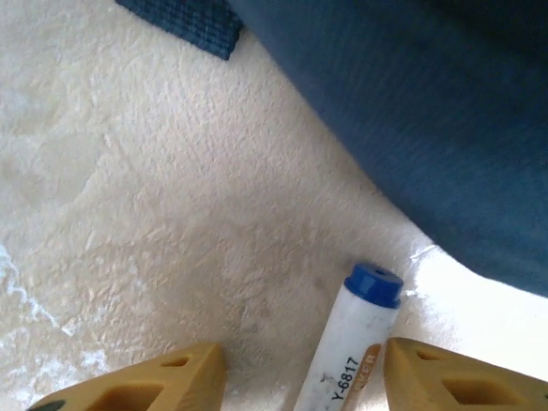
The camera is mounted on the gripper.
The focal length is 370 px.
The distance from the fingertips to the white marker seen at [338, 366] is 0.012 metres.
